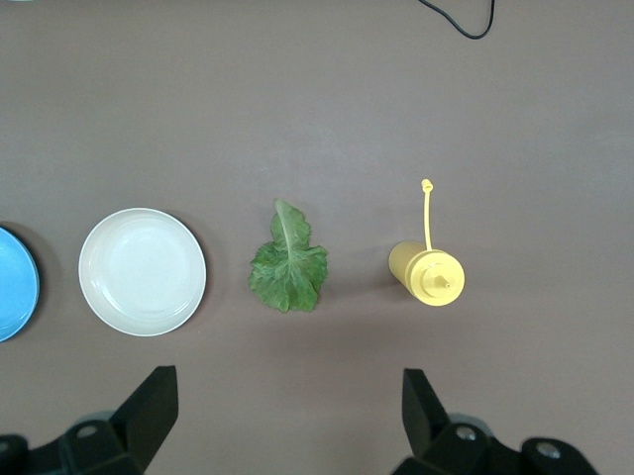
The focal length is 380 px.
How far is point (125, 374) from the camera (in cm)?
62.0
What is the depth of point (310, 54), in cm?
57.3
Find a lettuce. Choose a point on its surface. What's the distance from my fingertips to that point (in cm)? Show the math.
Where the fingertips would meet: at (294, 378), depth: about 16.4 cm
Lettuce: at (287, 265), depth: about 58.0 cm
Forward = object depth - fingertip depth = 58.0 - 16.4 = 41.6 cm
Right of the fingertips: about -3.7 cm
Down from the fingertips: about -2.0 cm
Straight-line distance = sqrt(forward^2 + right^2 + down^2) = sqrt(41.6^2 + (-3.7)^2 + (-2.0)^2) = 41.8 cm
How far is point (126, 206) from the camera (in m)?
0.599
